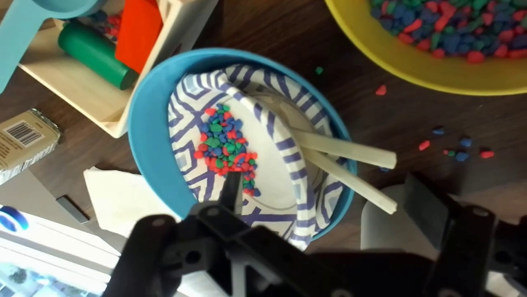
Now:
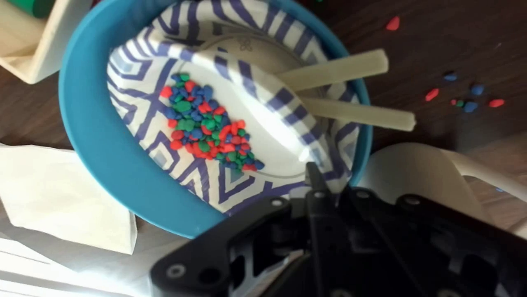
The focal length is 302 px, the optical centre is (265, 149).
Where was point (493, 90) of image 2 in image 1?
[481, 143]
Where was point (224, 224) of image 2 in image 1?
on the gripper
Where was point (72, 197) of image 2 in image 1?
[141, 210]
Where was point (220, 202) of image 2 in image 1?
hidden
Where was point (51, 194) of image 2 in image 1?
[127, 206]
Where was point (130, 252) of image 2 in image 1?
hidden
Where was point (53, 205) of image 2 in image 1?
[128, 215]
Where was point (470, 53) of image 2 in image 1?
[454, 113]
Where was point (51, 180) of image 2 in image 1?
[127, 196]
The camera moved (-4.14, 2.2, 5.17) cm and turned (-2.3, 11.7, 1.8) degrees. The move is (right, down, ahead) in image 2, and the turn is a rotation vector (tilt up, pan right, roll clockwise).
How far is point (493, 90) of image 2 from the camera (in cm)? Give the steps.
In image 1: (481, 143)
Lens distortion: small
Corrected for the turn = (481, 143) rotated by (2.3, -11.7, -1.8) degrees = (399, 127)
Disparity in x = 399 - 493 = -94 px
Pixels from centre = 399 - 265 = 134 px
Depth = (focal length · move right - pixels from centre · move ahead) / disparity = (302 · (-4.14) - 134 · 5.17) / (-94) = (-1250.28 - 692.78) / (-94) = -1943.06 / (-94) = 20.7 cm
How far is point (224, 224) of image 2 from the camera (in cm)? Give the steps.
In image 1: it moves with the camera, so can't triangulate
Estimated depth ≈ 10.7 cm
